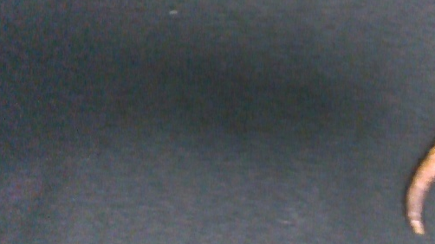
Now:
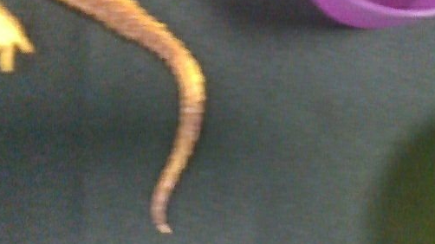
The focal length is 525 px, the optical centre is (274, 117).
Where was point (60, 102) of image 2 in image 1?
[307, 27]
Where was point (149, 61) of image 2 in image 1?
out of view
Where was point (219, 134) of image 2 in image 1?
out of view
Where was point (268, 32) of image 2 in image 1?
out of view
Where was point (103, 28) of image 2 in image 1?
out of view
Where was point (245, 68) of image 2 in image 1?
out of view
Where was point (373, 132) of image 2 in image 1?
out of view
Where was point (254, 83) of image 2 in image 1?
out of view
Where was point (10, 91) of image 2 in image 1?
out of view
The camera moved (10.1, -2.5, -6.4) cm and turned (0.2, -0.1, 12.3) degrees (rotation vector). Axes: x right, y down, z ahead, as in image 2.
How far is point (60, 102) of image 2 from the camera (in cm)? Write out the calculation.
In image 1: (307, 27)
Lens distortion: small
Corrected for the turn = (307, 27) rotated by (-0.2, 0.1, -12.3) degrees = (288, 24)
Shift in x = 288 - 60 = 228 px
Pixels from centre = 288 - 274 = 14 px
Depth = (focal length · move right - pixels from centre · move ahead) / shift = (525 · 10.1 - 14 · (-6.4)) / 228 = (5302.5 - (-89.6)) / 228 = 5392.1 / 228 = 23.6 cm
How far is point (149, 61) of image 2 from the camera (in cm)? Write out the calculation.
In image 1: out of view, so can't triangulate
Estimated depth ≈ 23.9 cm
